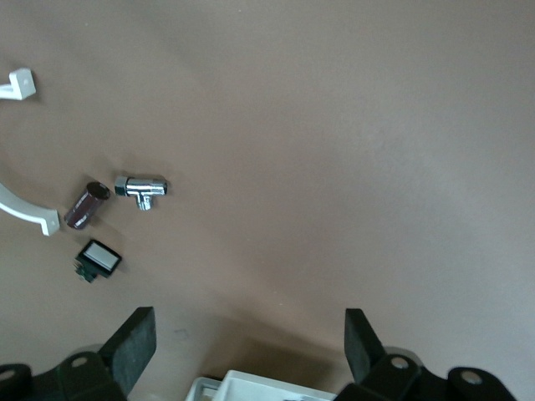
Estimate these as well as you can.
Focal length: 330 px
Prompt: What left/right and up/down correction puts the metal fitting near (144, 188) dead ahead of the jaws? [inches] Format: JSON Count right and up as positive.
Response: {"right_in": -5.5, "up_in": 2.4}

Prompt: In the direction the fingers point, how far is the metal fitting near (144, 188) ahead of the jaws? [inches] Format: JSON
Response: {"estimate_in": 8.9}

